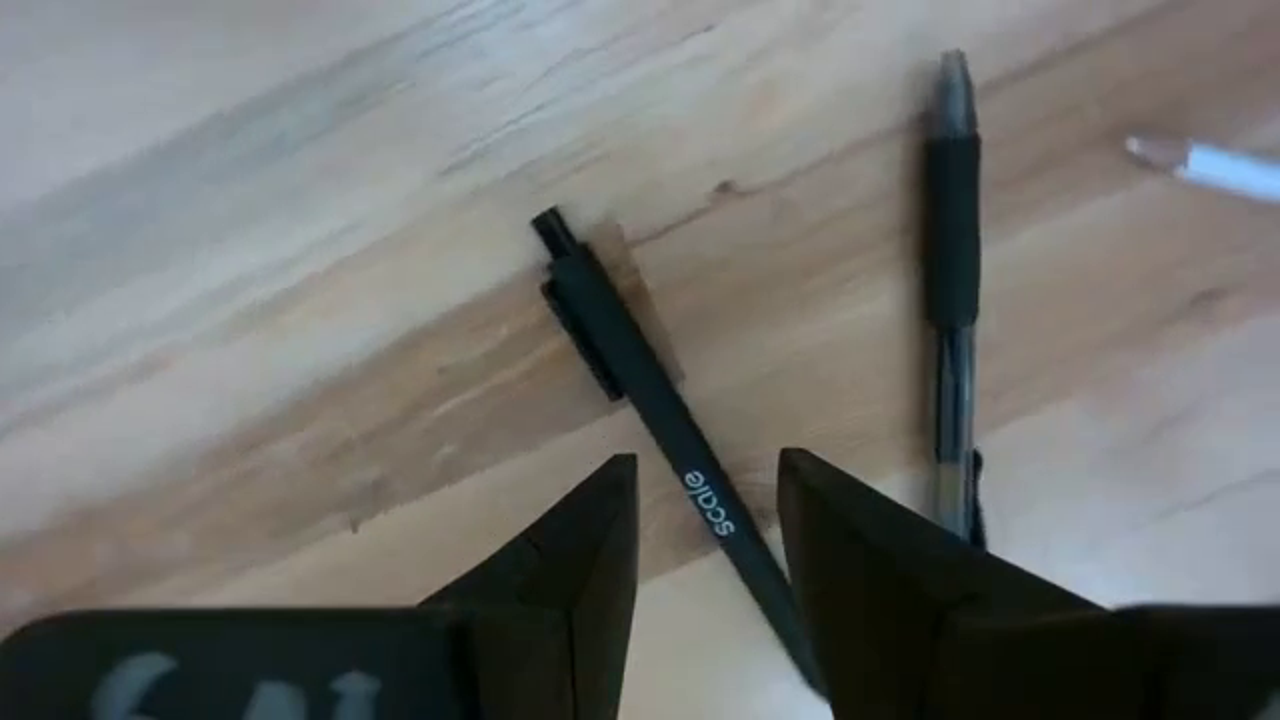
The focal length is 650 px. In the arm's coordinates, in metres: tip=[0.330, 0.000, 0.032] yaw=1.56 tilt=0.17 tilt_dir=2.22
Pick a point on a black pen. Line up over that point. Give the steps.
Black pen: at (651, 409)
Where the gripper would land: (671, 414)
Gap right in the picture ~ -0.004 m
Gap up in the picture ~ 0.001 m
Picture right, in the arm's axes = (cos(yaw), sin(yaw)) = (cos(1.56), sin(1.56)) = (0.011, 1.000)
Picture up, in the arm's axes = (-sin(yaw), cos(yaw)) = (-1.000, 0.011)
Move = gap right * picture right + gap up * picture up = -0.004 * (0.011, 1.000) + 0.001 * (-1.000, 0.011) = (-0.001, -0.004) m
Target = tip + move = (0.330, 0.000) + (-0.001, -0.004) = (0.329, -0.004) m
Distance to move = sqrt((-0.001)**2 + (-0.004)**2) = 0.004 m
Lined up before the move (within 0.02 m)? 0.004 < 0.02, so yes
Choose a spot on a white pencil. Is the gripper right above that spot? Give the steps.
White pencil: at (1211, 169)
Where the gripper would land: (671, 414)
Gap right in the picture ~ 0.118 m
Gap up in the picture ~ 0.052 m
Picture right, in the arm's axes = (cos(yaw), sin(yaw)) = (cos(1.56), sin(1.56)) = (0.011, 1.000)
Picture up, in the arm's axes = (-sin(yaw), cos(yaw)) = (-1.000, 0.011)
Move = gap right * picture right + gap up * picture up = 0.118 * (0.011, 1.000) + 0.052 * (-1.000, 0.011) = (-0.051, 0.119) m
Target = tip + move = (0.330, 0.000) + (-0.051, 0.119) = (0.279, 0.119) m
Distance to move = sqrt((-0.051)**2 + 0.119**2) = 0.129 m
Lined up (within 0.02 m)? 0.129 >= 0.02, so no
